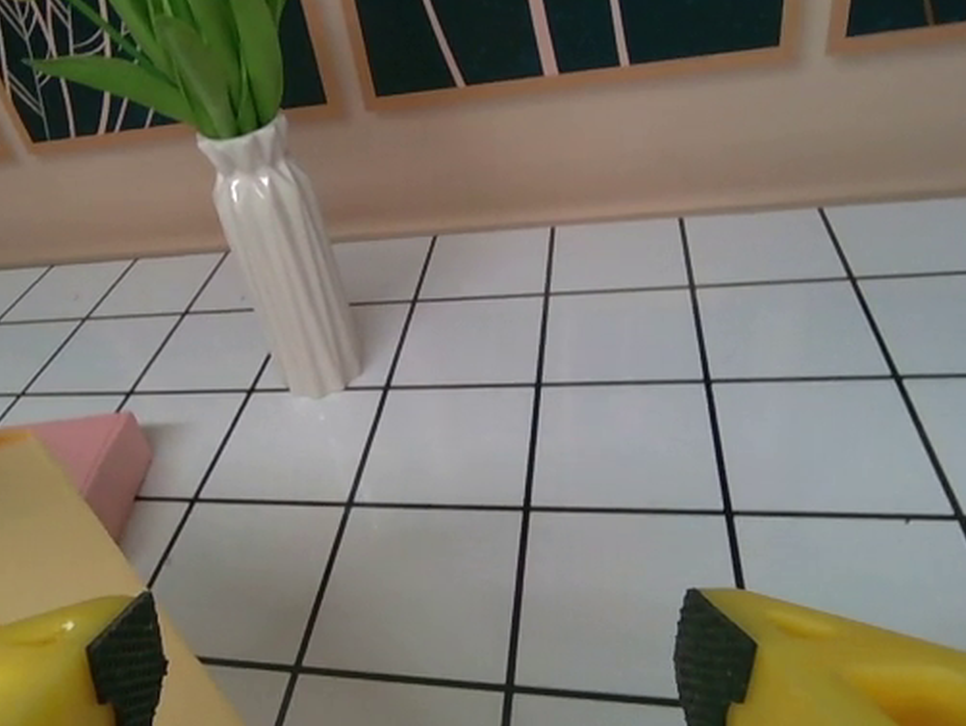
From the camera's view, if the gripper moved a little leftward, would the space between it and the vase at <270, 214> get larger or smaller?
smaller
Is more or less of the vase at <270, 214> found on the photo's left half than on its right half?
more
